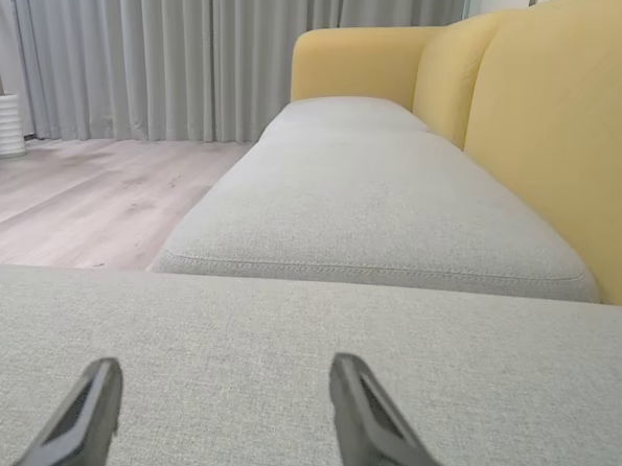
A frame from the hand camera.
relative depth the spot at pixel (378, 5) wrt the spot at pixel (141, 227) - 178 cm
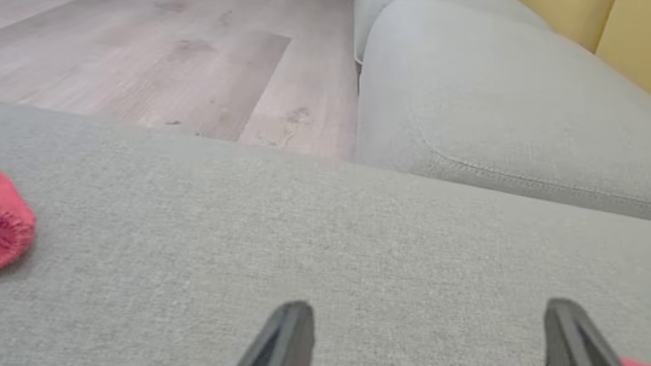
relative depth the spot at pixel (254, 33) wrt the spot at pixel (561, 216) - 192 cm
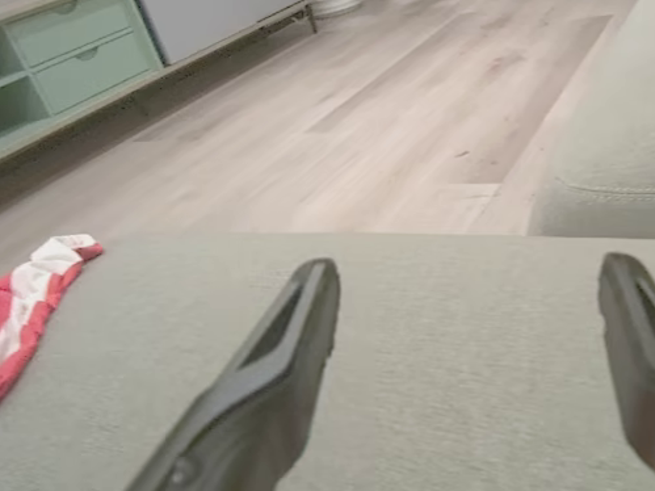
relative depth the spot at pixel (440, 55) wrt the spot at pixel (571, 99) - 67 cm
